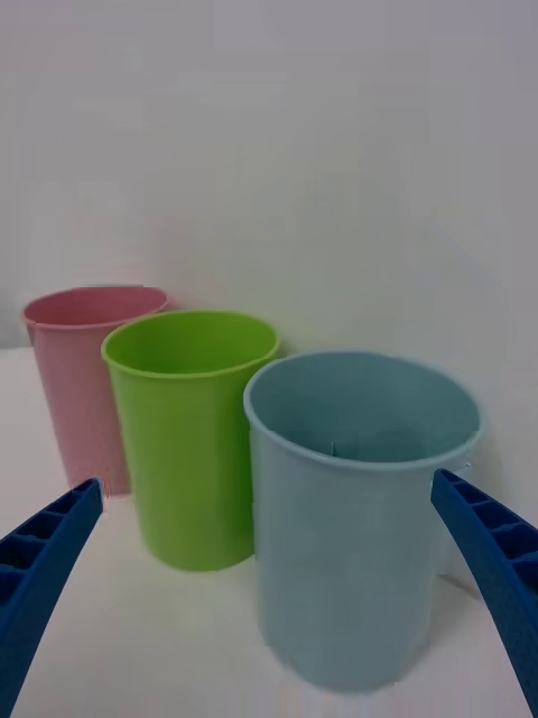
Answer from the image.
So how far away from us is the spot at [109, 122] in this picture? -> Depth: 53.7 centimeters.
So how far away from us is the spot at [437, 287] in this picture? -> Depth: 35.0 centimeters.
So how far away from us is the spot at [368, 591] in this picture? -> Depth: 29.0 centimeters.
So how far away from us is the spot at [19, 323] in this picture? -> Depth: 94.5 centimeters.
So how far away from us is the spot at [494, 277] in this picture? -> Depth: 32.1 centimeters.
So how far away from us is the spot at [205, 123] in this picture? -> Depth: 44.4 centimeters.
